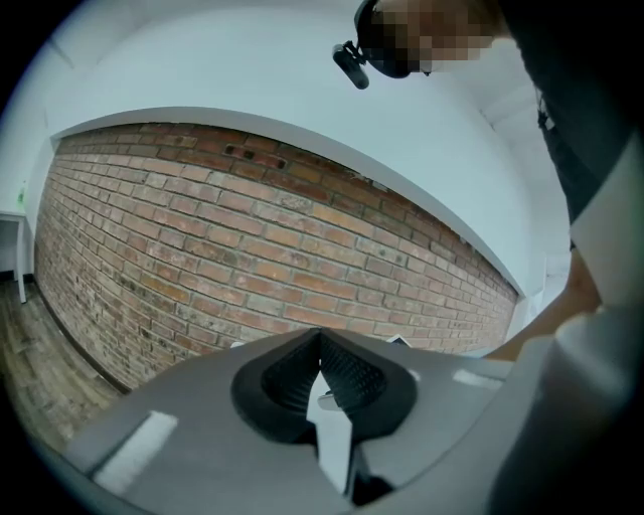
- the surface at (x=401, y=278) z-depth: 23.2 in
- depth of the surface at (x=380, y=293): 22.4 in
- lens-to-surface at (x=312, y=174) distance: 19.2 in
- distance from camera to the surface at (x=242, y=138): 16.6 in
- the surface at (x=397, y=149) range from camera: 15.8 in
